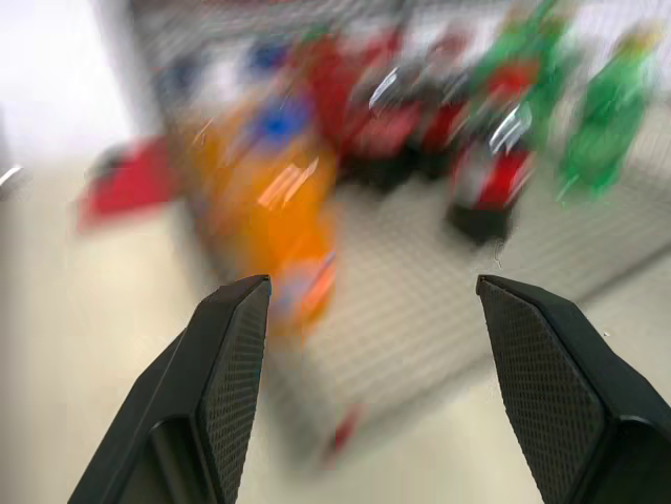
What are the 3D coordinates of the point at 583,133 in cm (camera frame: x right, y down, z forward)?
(25.0, -12.1, 41.3)

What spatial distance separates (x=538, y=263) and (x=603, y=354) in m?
0.305

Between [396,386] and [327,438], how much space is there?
0.177 feet

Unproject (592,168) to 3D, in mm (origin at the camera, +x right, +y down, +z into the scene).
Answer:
(263, -87, 418)

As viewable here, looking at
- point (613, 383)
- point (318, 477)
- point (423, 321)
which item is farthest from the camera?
point (423, 321)

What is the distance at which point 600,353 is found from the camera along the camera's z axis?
0.066m

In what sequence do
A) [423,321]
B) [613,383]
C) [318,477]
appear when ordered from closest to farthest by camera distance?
[613,383], [318,477], [423,321]

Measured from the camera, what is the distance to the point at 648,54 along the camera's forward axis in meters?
0.371

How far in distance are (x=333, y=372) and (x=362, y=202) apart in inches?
7.71

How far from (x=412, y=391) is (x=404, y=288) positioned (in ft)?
0.305

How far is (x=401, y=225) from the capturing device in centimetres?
38.9

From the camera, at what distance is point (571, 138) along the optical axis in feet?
1.405

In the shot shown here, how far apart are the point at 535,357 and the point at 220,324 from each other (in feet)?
0.187

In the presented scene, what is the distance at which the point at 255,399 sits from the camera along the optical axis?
8.3 centimetres

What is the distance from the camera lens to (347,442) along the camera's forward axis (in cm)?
23.3

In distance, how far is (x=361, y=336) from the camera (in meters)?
0.293

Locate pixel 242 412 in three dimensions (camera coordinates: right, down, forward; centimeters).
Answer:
(-1.7, 2.9, 7.4)

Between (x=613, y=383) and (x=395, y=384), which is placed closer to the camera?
(x=613, y=383)

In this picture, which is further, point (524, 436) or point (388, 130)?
point (388, 130)

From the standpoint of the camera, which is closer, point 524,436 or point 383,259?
point 524,436

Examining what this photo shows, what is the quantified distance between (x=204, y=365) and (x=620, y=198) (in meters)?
0.472

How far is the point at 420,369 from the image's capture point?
0.270 metres

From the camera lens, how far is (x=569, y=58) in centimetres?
42.2
